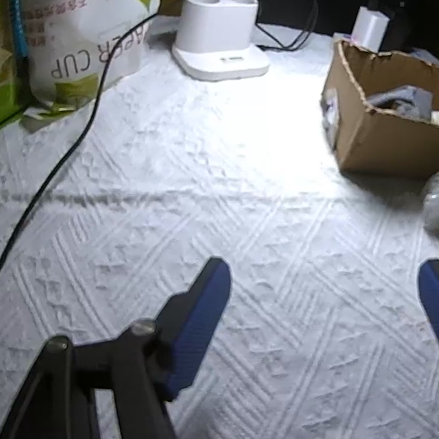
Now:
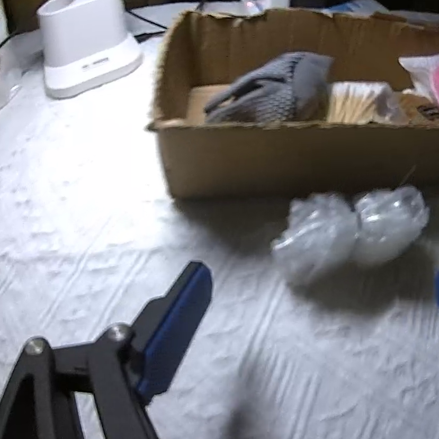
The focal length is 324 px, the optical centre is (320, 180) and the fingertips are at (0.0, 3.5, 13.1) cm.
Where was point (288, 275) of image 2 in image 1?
[428, 221]
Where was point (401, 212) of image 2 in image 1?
out of view
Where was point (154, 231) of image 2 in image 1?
[332, 188]
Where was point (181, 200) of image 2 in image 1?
[345, 171]
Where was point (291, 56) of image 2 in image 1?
[411, 88]
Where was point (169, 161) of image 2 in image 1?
[364, 137]
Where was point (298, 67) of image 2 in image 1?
[417, 96]
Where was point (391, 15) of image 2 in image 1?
out of view
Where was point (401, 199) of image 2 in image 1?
out of view
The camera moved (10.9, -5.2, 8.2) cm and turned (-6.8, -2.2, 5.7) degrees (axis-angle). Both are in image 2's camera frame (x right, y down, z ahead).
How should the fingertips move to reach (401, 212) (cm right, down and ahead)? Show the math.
In image 1: out of view, so can't triangulate
Depth ≈ 14.1 cm
Right of the camera = (x - centre x) · depth / focal length = (401 - 320) · 14.1 / 324 = 3.5 cm
Down from the camera = (y - centre y) · depth / focal length = (212 - 180) · 14.1 / 324 = 1.4 cm
Offset = (right, down, depth) - fingertips = (3.5, 1.4, 14.1) - (0.0, 3.5, 13.1) = (3.5, -2.1, 1.0) cm
Would the fingertips close on that exact spot? no
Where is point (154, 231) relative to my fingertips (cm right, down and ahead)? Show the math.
In image 1: (332, 188)
Lens distortion: too large to triangulate
Depth ≈ 16.0 cm
Right of the camera ≈ -9.1 cm
Down from the camera ≈ 2.8 cm
Offset = (right, down, depth) - fingertips = (-9.1, 2.8, 16.0) - (0.0, 3.5, 13.1) = (-9.1, -0.7, 2.9) cm
Would the fingertips close on that exact spot? no
